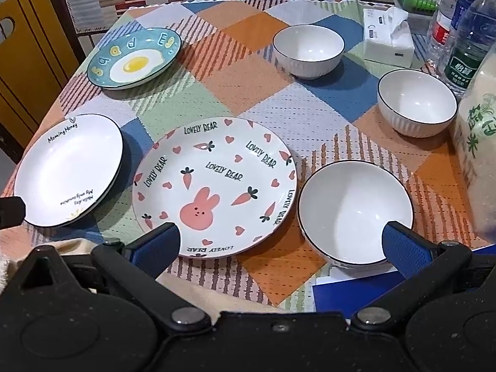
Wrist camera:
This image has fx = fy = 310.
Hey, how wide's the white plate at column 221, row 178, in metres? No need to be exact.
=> about 0.20 metres
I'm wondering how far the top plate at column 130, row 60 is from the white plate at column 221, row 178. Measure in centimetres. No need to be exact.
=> about 36 centimetres
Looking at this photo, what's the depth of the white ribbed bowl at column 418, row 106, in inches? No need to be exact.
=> about 18 inches
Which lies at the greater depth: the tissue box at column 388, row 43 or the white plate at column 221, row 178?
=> the tissue box
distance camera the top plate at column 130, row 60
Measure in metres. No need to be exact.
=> about 0.56 metres
